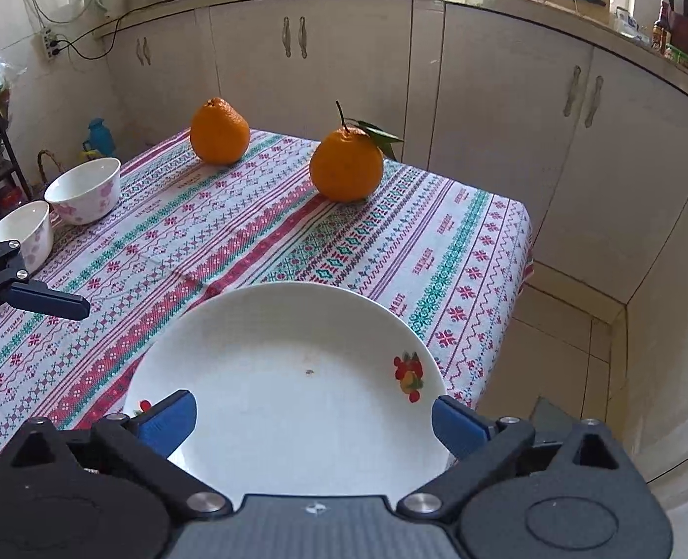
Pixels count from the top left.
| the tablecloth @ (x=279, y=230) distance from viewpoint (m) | 0.36 |
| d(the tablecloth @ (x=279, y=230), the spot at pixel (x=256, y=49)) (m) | 1.03 |
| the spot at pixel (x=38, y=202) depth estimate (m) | 0.33 |
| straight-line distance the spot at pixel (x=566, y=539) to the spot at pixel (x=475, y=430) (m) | 0.06 |
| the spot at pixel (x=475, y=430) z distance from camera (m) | 0.10 |
